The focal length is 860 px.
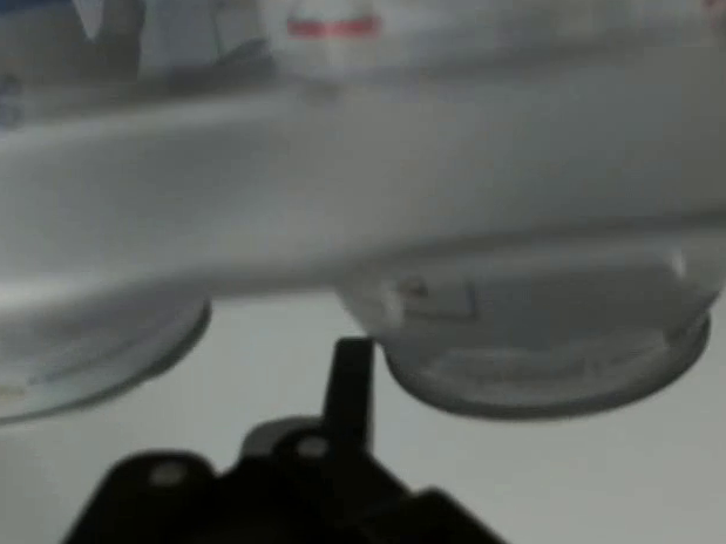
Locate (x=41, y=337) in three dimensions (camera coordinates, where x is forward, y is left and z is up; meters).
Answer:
(0.134, 0.049, -0.010)

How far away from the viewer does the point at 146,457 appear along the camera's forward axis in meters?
0.114

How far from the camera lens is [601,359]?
11.3 cm

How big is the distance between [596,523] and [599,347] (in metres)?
0.121

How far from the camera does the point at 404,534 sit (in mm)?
93

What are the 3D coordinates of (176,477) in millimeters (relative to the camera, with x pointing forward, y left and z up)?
(111, 24, -26)

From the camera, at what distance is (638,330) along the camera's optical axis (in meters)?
0.111

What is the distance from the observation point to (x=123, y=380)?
14.7cm

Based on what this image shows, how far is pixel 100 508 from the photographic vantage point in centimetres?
10.7

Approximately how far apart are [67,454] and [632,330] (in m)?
0.161

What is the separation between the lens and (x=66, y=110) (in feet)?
0.400

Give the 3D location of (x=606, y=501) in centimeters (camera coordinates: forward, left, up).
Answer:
(21.2, -6.1, -5.8)

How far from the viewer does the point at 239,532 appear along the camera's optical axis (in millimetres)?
114

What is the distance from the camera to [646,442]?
0.666 ft

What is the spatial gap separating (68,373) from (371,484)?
5.8 cm

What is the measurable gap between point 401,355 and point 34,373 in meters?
0.059
